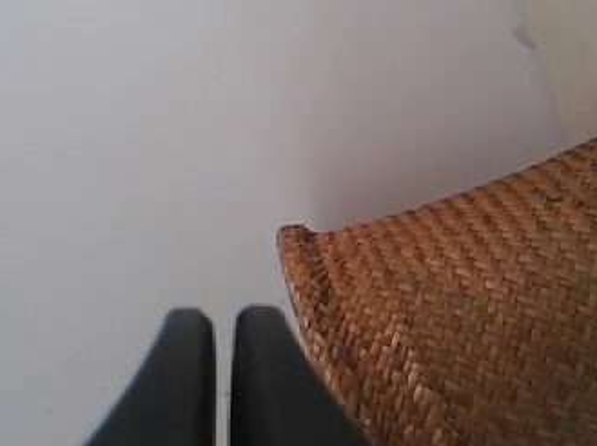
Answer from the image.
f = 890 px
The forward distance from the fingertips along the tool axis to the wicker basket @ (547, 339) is 32.0 cm.
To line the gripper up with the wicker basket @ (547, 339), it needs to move 18.3 cm right.
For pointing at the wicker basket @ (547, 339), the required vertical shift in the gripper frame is down.
